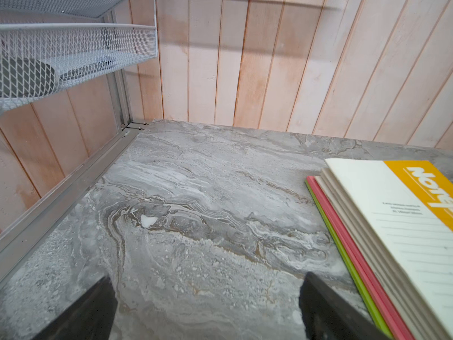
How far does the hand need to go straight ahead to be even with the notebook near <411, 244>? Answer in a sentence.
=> The notebook near <411, 244> is 0.070 m ahead.
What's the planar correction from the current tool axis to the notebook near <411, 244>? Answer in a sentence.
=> The gripper should go 0.193 m right and 0.048 m down.
